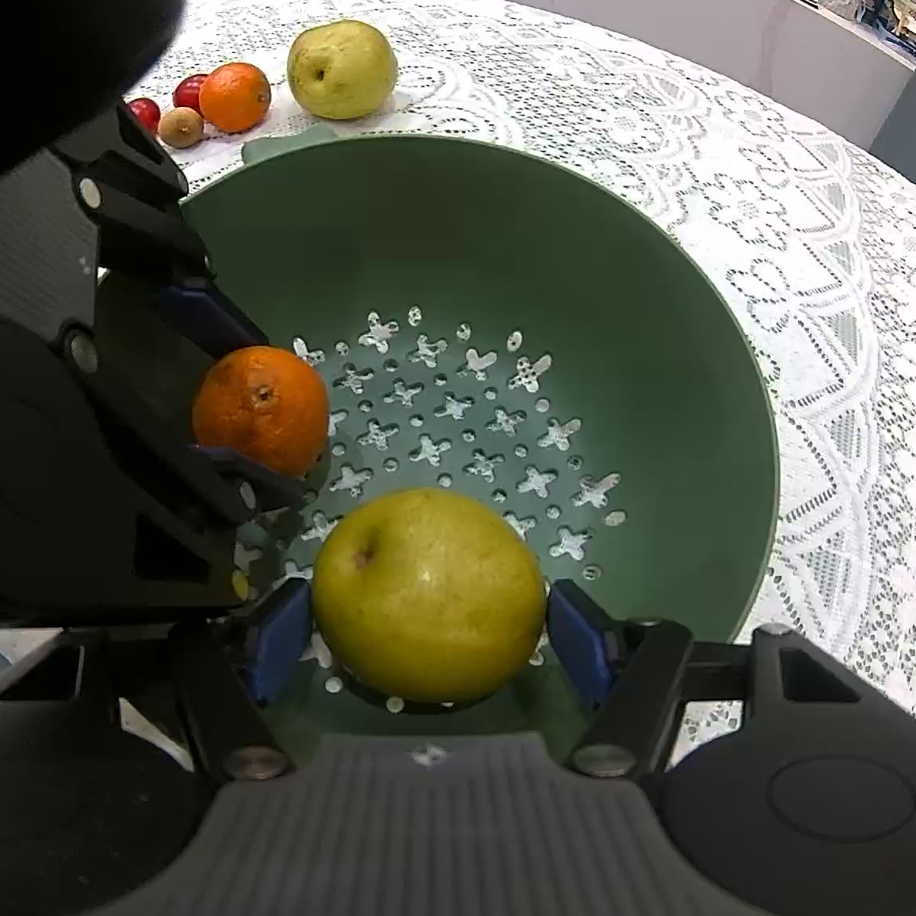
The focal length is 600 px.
To give the orange at (259, 420) more sideways clearance from the yellow-green pear, which way should the orange at (259, 420) be slid in the image, left or right?
left
Listing them left to right as the camera sees them, which should I name first, the yellow-green pear or the orange at (259, 420)?
the orange
A scan reads the image's pixels row by row starting from the bottom. Which does it reach first, the yellow-green pear or the orange at (259, 420)?
the yellow-green pear
